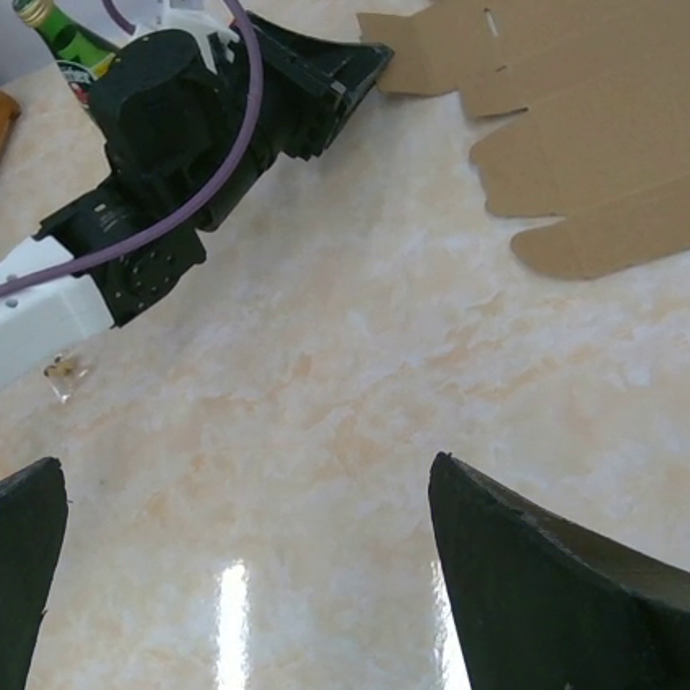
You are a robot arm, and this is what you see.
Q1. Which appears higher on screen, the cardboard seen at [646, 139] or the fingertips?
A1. the cardboard seen at [646, 139]

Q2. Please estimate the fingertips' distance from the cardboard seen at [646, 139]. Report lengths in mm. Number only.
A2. 409

